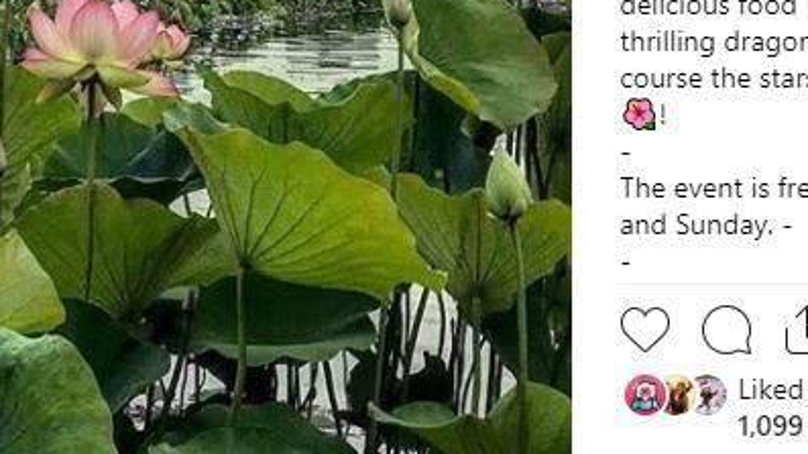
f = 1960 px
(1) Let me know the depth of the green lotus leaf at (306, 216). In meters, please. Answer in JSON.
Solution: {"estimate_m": 2.16}
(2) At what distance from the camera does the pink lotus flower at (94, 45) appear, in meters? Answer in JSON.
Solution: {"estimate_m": 2.31}
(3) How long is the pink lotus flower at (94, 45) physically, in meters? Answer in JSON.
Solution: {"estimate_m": 0.18}
